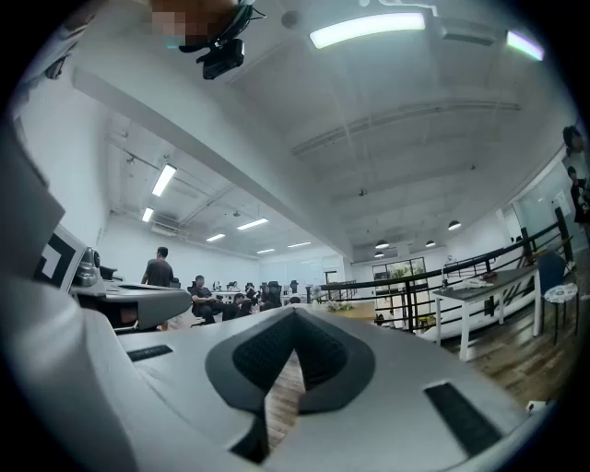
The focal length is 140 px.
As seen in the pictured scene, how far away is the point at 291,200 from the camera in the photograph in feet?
6.902

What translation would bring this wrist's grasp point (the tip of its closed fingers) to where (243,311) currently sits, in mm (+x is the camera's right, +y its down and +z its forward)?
(-930, 1334, 2237)

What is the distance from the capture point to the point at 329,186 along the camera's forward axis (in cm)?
365.9

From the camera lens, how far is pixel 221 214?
4.821 meters

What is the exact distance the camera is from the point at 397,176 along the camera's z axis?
3.149 metres

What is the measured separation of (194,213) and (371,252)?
801.6 cm

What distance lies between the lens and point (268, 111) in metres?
1.620

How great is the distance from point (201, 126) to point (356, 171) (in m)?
3.177

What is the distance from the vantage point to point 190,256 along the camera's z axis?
5.397 metres

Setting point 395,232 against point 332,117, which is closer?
point 332,117

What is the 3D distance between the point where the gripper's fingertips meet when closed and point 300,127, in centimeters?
256.1

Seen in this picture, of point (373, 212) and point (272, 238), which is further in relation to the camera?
point (272, 238)

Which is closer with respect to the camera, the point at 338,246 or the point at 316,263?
the point at 338,246

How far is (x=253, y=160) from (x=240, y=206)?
10.579 ft

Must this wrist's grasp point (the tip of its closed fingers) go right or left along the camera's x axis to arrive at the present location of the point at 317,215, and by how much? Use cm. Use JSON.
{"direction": "right", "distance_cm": 52.3}

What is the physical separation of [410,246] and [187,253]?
10.594m

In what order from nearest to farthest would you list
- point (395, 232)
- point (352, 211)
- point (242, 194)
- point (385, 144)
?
point (385, 144), point (242, 194), point (352, 211), point (395, 232)

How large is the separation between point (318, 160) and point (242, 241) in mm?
6157

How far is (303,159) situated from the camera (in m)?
2.695

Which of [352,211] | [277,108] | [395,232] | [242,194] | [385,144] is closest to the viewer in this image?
[277,108]

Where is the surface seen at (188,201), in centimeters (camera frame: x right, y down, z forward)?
(-321.2, -107.2, 360.1)

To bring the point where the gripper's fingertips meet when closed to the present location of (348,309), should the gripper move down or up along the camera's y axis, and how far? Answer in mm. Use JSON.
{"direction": "down", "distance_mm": 706}

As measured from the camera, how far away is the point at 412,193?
147.25 inches

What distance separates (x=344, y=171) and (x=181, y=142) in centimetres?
312.2

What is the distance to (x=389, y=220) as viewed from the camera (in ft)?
18.128

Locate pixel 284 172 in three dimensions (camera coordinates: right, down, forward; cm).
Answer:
(-15.0, -97.3, 201.9)

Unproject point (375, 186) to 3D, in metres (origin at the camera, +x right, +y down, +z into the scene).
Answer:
(2.364, -1.453, 3.605)
